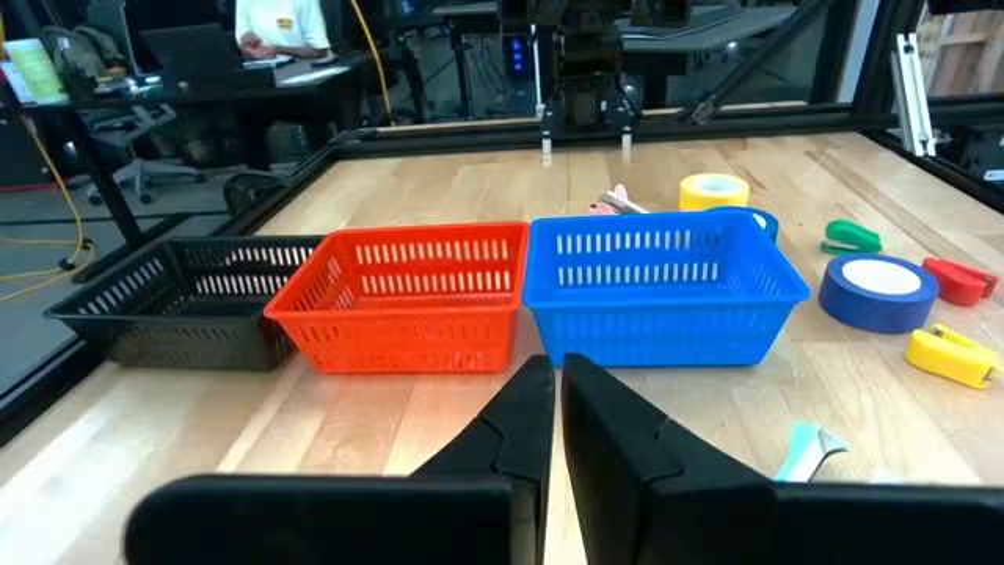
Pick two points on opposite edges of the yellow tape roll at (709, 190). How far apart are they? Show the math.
Actual span: about 5.7 cm
Edges: (680, 193), (749, 193)
Span in the image = 749 - 680 = 69 px
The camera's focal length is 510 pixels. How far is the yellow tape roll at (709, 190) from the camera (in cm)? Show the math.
Distance = focal length * actual span / span in the image = 510 * 5.7 / 69 = 42.1 cm
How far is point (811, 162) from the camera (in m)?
0.585
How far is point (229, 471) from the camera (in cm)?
27.2
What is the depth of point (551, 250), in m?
0.381
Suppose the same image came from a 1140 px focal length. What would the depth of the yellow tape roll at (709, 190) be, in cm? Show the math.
Distance = focal length * actual span / span in the image = 1140 * 5.7 / 69 = 94.2 cm
